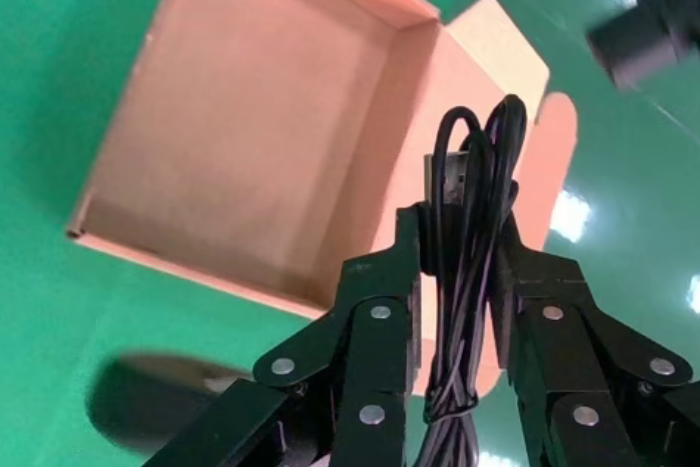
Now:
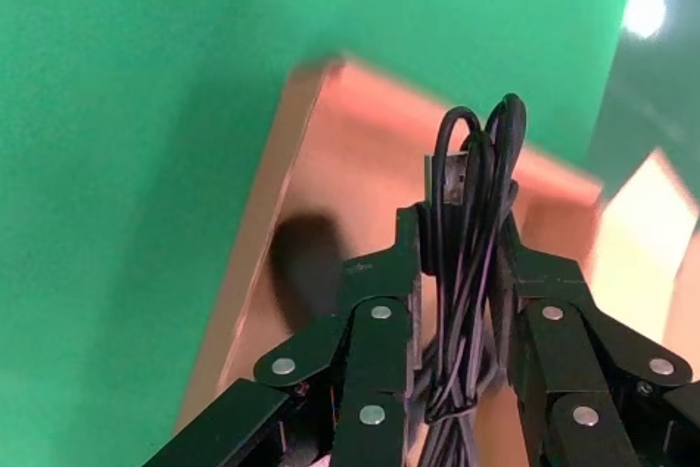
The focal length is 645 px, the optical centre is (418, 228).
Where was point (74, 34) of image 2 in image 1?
out of view
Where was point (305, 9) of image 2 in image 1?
out of view
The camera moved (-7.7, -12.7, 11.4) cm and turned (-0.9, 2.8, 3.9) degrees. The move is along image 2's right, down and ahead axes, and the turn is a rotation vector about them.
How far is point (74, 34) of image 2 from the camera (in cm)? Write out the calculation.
Same point in image 1: out of view, so can't triangulate
Estimated depth ≈ 25.5 cm
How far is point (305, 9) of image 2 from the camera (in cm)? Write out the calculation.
Same point in image 1: out of view, so can't triangulate
Estimated depth ≈ 31.3 cm
